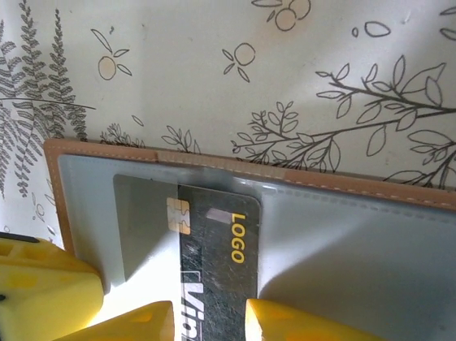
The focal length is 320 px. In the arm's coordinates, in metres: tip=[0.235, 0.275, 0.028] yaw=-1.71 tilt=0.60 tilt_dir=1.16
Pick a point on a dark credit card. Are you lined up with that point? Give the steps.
Dark credit card: at (217, 223)
Where the gripper would land if lowered vertically: (230, 294)
Offset right in the image: about -0.004 m
Offset up in the image: about 0.024 m
Image right, in the arm's axes = (cos(yaw), sin(yaw)) = (cos(-1.71), sin(-1.71)) = (-0.139, -0.990)
Image up, in the arm's axes = (-sin(yaw), cos(yaw)) = (0.990, -0.139)
Move = offset right * image right + offset up * image up = -0.004 * (-0.139, -0.990) + 0.024 * (0.990, -0.139) = (0.024, 0.001) m
New position = tip + move = (0.235, 0.275) + (0.024, 0.001) = (0.259, 0.276) m
Distance to move = sqrt(0.024^2 + 0.001^2) = 0.024 m
Lined up (within 0.02 m)? 0.024 >= 0.02, so no
